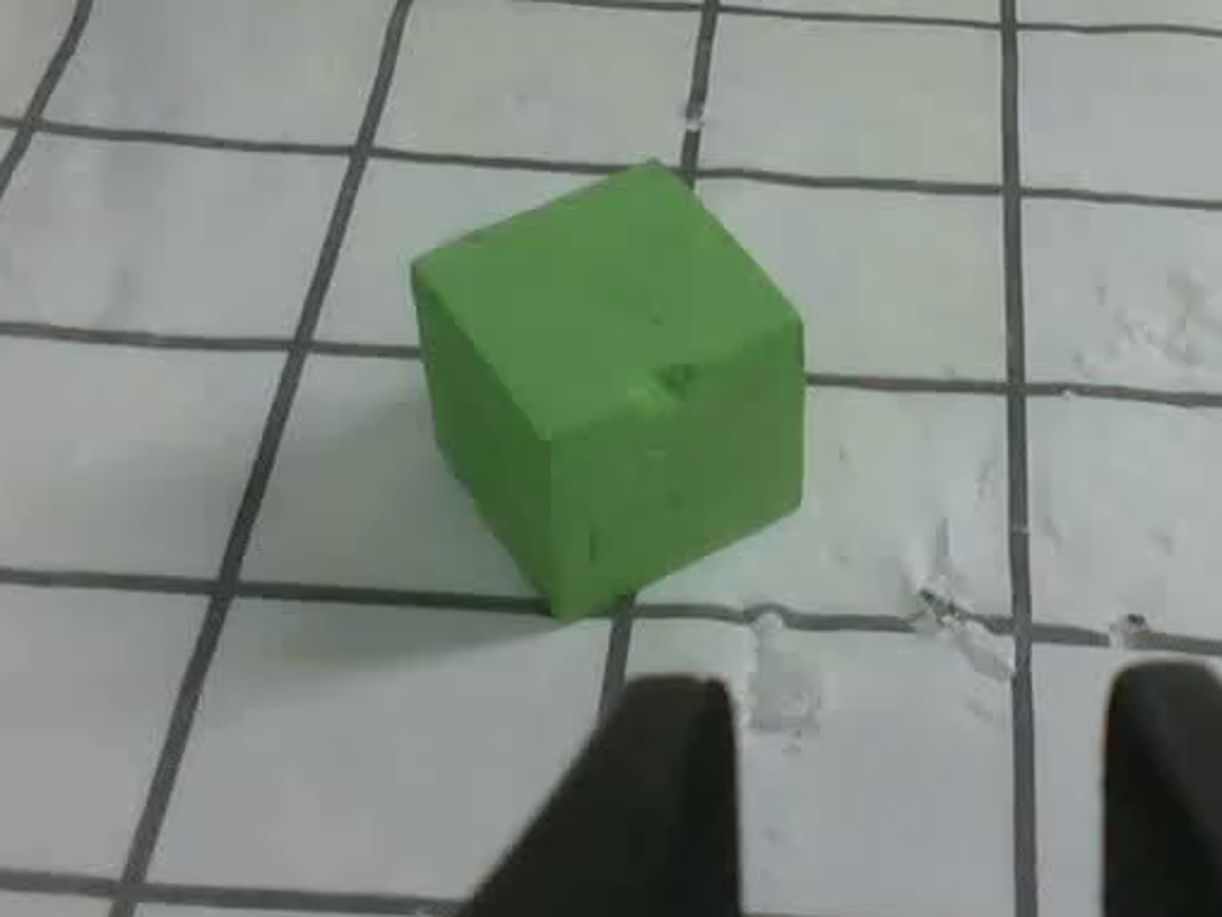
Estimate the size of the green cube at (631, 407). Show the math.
Physical size ≈ 4.7 cm
Endpoints: (533, 211), (707, 558)
Size in pixels = √((707 − 533)² + (558 − 211)²) = 388 px
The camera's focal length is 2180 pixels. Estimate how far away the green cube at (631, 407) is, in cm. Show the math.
Depth = focal length × physical size / size in pixels = 2180 × 4.7 / 388 = 26.4 cm
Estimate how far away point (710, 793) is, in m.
0.104
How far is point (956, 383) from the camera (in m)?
0.294
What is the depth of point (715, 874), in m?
0.103
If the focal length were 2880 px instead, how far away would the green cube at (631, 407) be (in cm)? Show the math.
Depth = focal length × physical size / size in pixels = 2880 × 4.7 / 388 = 34.9 cm
